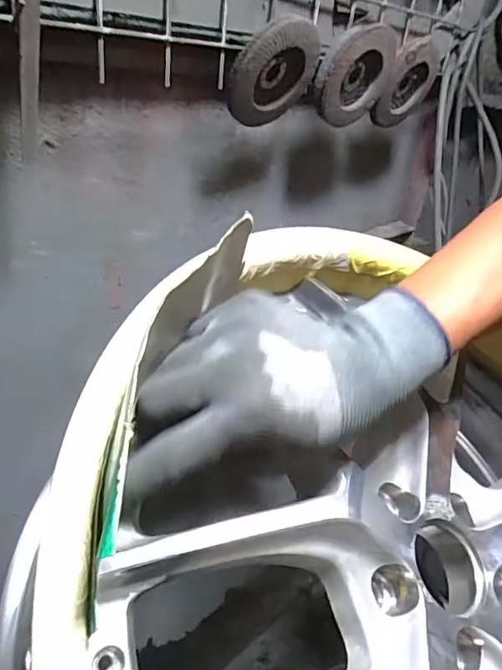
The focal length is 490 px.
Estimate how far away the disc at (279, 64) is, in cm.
44.1
